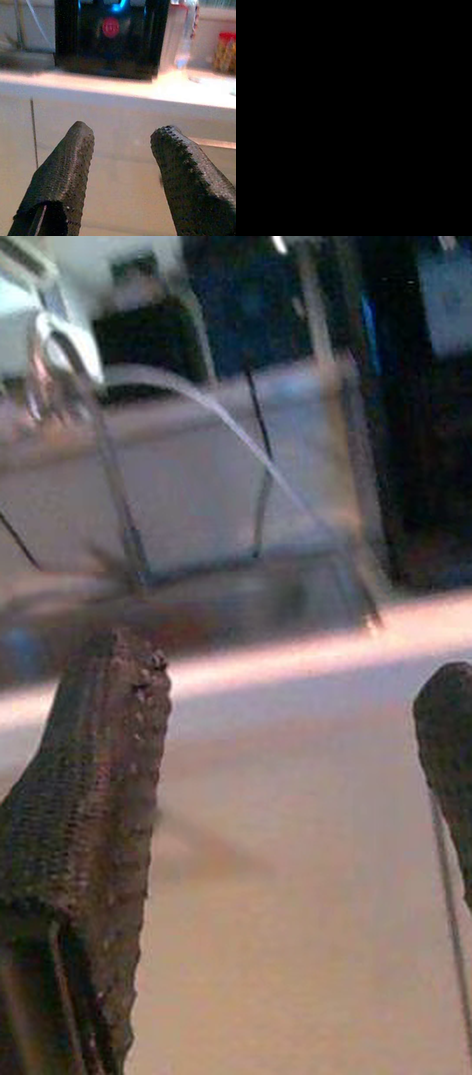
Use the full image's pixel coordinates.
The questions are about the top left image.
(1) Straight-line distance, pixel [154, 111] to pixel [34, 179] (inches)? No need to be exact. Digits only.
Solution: 15
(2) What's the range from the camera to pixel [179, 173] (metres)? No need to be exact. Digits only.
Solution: 0.08
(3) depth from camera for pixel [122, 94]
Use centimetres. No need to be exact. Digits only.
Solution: 42
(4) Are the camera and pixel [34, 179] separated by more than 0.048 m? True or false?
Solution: true
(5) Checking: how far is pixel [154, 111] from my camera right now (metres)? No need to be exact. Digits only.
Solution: 0.42
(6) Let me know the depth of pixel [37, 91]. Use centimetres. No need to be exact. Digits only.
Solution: 43
